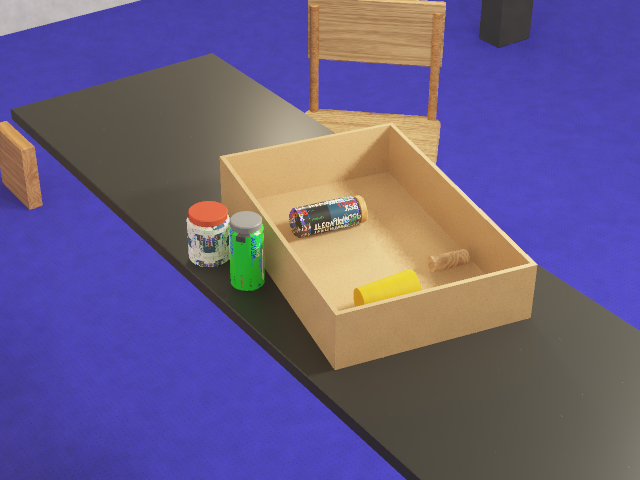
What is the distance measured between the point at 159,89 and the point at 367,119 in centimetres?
97.8

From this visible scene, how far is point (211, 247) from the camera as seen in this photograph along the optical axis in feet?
7.741

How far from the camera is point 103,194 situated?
2.631 meters

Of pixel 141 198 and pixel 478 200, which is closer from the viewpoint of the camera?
pixel 141 198

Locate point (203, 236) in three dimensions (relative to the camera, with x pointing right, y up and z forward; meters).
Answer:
(-0.226, 0.007, 2.345)

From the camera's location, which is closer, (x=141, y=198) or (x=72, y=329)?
(x=141, y=198)

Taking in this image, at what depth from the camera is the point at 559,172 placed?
4.509 m

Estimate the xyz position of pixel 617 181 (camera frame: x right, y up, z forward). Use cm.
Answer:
(109.6, 21.5, 445.7)

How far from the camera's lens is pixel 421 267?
2393 millimetres

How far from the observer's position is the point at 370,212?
2564 millimetres

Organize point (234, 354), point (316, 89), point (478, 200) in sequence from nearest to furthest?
point (234, 354), point (316, 89), point (478, 200)

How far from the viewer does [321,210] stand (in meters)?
2.458

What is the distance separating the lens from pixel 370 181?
2.673 metres

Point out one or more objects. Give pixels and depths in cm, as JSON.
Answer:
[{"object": "cylinder", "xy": [448, 260], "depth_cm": 237.0}]

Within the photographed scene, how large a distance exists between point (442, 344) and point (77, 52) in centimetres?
358.1

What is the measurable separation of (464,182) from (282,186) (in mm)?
1928

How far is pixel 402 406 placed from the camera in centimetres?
204.9

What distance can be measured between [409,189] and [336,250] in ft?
0.905
